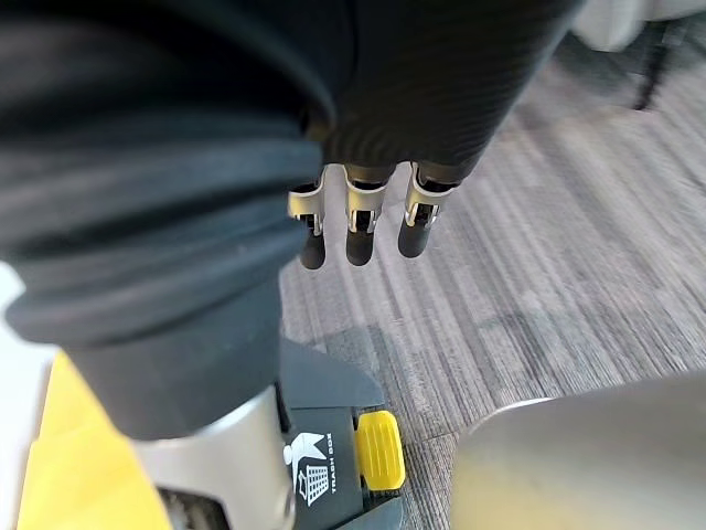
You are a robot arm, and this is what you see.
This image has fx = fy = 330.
Q1. The yellow foot pedal @ (382,449) vs the point at (160,296): is the first one nearer the camera?
A1. no

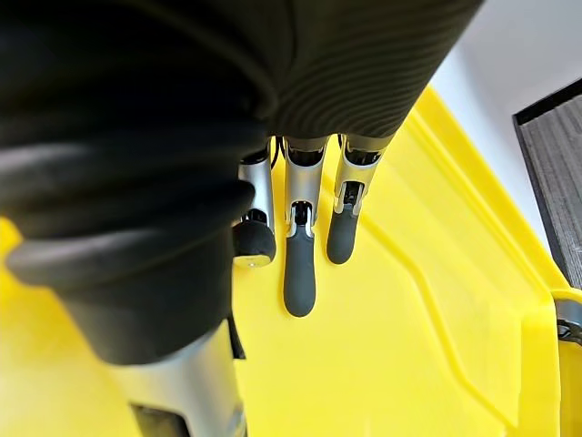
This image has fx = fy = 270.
Q2. The point at (179,411) vs the point at (48,319): is the first one nearer the camera?
A2. yes

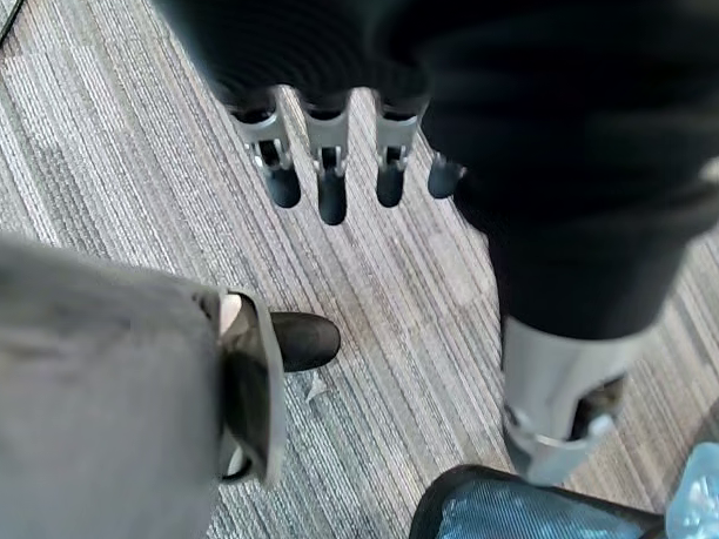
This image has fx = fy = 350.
Q3. The small round black bin @ (512,520) vs the point at (451,294): is the first one nearer the camera?
A3. yes

